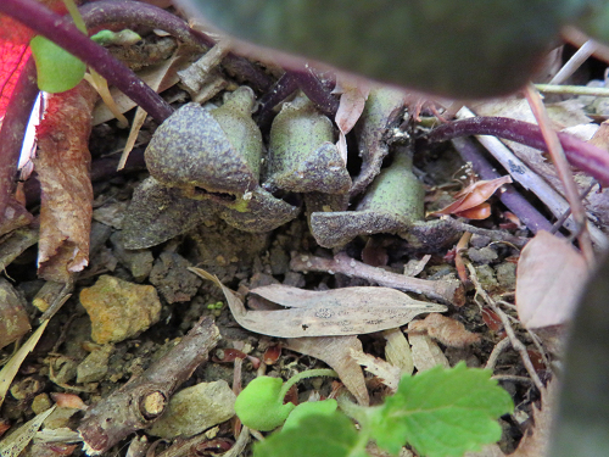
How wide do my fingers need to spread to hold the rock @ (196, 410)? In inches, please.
0.3 inches
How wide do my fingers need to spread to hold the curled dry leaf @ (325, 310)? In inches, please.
0.3 inches
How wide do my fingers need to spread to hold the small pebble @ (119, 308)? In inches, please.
0.5 inches
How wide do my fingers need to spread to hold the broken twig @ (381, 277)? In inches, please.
0.1 inches
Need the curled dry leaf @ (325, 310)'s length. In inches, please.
1.8 inches
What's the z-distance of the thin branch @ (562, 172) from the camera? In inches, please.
3.3 inches
